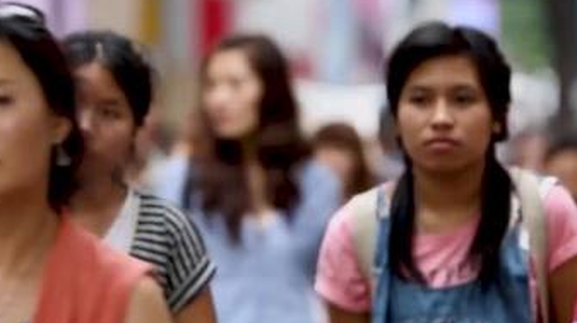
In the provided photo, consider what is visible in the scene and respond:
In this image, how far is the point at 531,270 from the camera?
14.7m

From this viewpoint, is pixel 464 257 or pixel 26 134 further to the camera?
pixel 464 257

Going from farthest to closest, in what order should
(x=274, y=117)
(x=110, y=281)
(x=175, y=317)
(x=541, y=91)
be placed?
(x=541, y=91) > (x=274, y=117) > (x=175, y=317) > (x=110, y=281)

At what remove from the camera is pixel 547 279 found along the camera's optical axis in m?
14.9

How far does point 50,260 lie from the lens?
11024 millimetres

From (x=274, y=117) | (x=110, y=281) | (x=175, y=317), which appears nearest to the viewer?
(x=110, y=281)

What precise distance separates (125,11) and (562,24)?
402cm

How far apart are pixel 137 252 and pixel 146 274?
125 inches

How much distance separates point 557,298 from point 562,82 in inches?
1493

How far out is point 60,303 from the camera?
428 inches

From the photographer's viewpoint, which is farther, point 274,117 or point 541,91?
point 541,91

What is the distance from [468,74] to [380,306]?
0.67 metres

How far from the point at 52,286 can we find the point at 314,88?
2491 inches

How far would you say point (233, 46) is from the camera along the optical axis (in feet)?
67.3

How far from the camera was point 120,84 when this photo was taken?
49.1ft

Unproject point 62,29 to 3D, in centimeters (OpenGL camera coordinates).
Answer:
(-141, 83, -3864)

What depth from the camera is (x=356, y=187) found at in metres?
28.3

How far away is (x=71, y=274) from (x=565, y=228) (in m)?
4.07

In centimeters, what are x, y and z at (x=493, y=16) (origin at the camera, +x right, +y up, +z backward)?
(265, 187, -7944)

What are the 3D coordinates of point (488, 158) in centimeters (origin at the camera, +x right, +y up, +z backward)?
(49, 1, -1515)

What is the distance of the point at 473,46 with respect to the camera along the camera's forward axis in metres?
15.1

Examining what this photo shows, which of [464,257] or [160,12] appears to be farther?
[160,12]

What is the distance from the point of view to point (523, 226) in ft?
48.8
